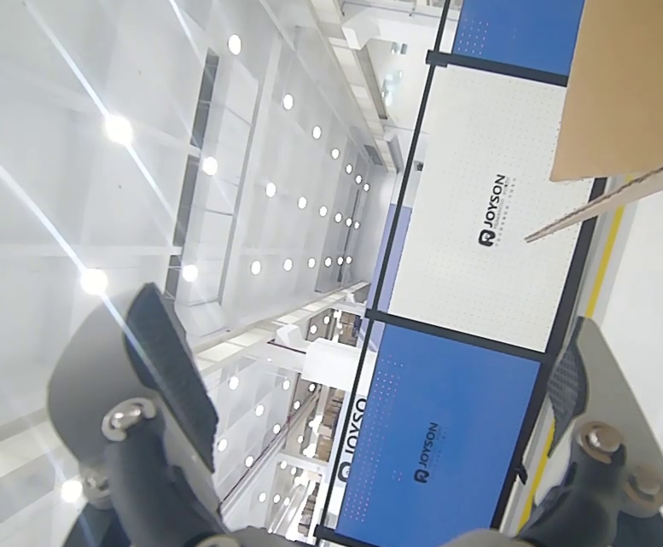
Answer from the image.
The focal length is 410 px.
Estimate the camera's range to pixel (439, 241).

From the lens, pixel (439, 241) is about 2.27 m away.

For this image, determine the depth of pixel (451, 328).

Pixel (451, 328) is at a depth of 2.27 m.

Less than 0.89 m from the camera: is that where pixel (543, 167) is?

no

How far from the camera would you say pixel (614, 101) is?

The camera sees pixel (614, 101) at a depth of 0.28 m.

